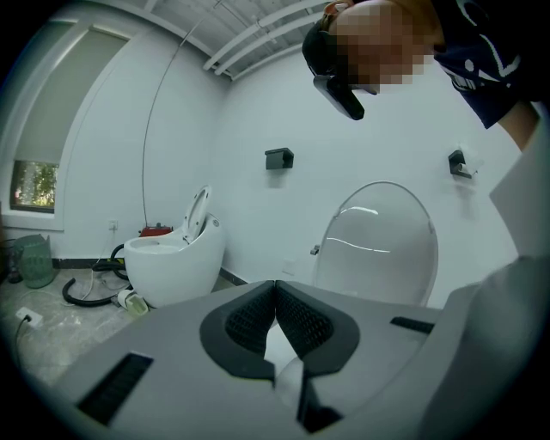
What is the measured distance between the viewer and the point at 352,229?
0.387 metres

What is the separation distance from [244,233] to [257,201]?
30.0cm

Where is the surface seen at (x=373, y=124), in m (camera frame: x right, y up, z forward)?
(0.633, 0.595, 0.611)

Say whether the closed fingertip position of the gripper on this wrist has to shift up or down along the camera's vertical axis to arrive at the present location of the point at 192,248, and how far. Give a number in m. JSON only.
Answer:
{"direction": "down", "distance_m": 0.140}

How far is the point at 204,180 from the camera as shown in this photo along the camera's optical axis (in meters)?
1.549

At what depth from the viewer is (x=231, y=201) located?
1222mm

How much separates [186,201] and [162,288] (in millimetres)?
1106

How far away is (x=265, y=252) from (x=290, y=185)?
53.3 cm

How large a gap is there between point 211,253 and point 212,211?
0.715 meters

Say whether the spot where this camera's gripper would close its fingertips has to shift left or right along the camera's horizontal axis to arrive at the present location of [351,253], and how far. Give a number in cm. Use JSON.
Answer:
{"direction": "right", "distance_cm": 23.9}

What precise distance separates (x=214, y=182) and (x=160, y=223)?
733 mm

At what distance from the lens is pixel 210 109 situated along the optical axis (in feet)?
4.716

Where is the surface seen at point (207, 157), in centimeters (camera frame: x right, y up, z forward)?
(-90.2, 79.3, 155.0)

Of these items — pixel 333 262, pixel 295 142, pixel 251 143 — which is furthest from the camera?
pixel 251 143

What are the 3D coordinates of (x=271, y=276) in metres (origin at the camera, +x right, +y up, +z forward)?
(-0.021, -0.456, 0.939)

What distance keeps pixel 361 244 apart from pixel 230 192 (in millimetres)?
1173

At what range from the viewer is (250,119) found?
3.853ft

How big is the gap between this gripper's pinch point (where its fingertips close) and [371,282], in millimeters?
396

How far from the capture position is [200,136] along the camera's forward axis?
4.664ft

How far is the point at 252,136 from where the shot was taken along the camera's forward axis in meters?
1.140

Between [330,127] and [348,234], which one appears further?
[330,127]

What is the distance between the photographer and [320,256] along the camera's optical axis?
41.2 cm

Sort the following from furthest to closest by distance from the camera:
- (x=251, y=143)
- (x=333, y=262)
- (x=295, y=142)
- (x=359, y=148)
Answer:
1. (x=251, y=143)
2. (x=295, y=142)
3. (x=359, y=148)
4. (x=333, y=262)

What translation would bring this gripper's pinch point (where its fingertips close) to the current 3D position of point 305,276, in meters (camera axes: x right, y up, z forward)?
(0.196, -0.344, 0.697)

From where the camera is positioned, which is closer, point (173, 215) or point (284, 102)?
point (284, 102)

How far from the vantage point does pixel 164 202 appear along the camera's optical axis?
1.194 meters

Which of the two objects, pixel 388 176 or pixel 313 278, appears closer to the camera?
pixel 313 278
